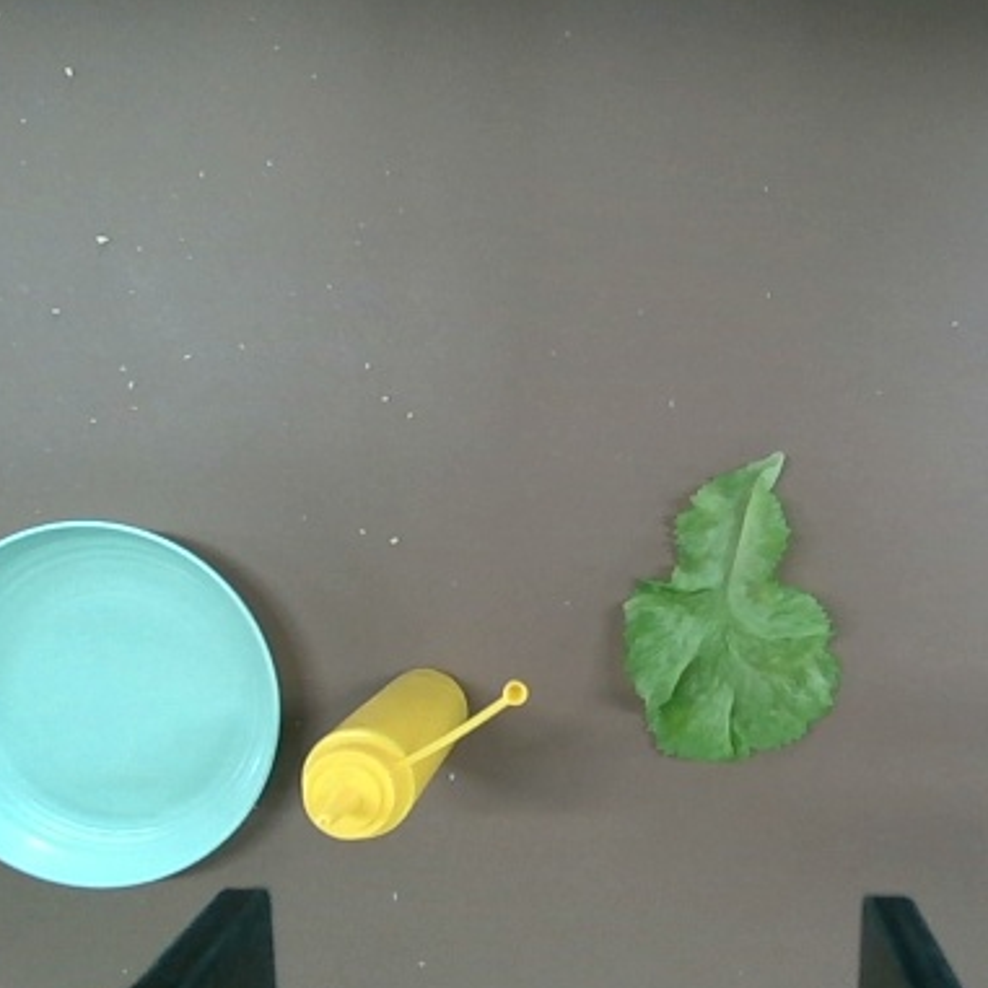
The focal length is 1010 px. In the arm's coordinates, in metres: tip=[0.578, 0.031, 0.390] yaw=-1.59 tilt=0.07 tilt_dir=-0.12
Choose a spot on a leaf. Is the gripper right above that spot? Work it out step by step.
Leaf: at (729, 659)
Where the gripper would land: (613, 628)
Gap right in the image ≈ 0.061 m
Gap up in the image ≈ -0.015 m
Image right, in the arm's axes = (cos(yaw), sin(yaw)) = (cos(-1.59), sin(-1.59)) = (-0.019, -1.000)
Image up, in the arm's axes = (-sin(yaw), cos(yaw)) = (1.000, -0.019)
Move = gap right × image right + gap up × image up = 0.061 × (-0.019, -1.000) + (-0.015) × (1.000, -0.019) = (-0.016, -0.061) m
Target = tip + move = (0.578, 0.031) + (-0.016, -0.061) = (0.562, -0.030) m
Length of the move = √((-0.016)² + (-0.061)²) = 0.063 m
Lined up (within 0.02 m)? 0.063 ≥ 0.02, so no
